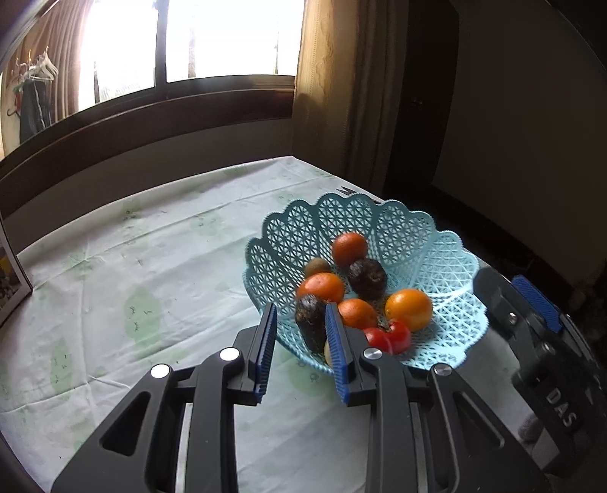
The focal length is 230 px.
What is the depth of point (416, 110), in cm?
123.5
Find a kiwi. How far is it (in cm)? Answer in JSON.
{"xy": [318, 266], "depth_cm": 21.5}
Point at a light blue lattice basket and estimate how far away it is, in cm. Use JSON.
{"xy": [448, 265], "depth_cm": 20.9}
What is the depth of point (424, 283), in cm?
21.9
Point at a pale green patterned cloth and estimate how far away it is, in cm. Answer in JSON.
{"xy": [133, 288], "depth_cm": 20.7}
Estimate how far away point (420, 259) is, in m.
0.236
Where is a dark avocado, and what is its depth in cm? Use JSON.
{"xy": [310, 326], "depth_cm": 13.6}
